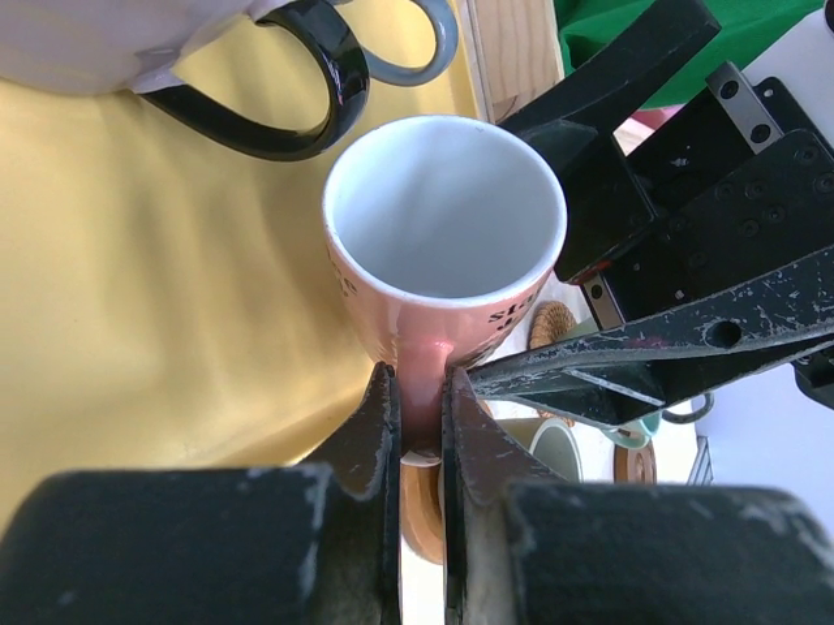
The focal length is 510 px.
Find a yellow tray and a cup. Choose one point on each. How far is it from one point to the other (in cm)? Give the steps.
Yellow tray: at (175, 326), depth ≈ 15.7 cm
Cup: at (445, 208), depth ≈ 17.3 cm
Difference across the image ≈ 9.3 cm
Depth difference = 17.3 − 15.7 = 1.6 cm
Straight-line distance = √(difference across the image² + depth difference²) = √(9.3² + 1.6²) = 9.4 cm
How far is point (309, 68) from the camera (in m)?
0.212
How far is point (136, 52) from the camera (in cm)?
11.7
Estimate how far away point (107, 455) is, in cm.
13.8
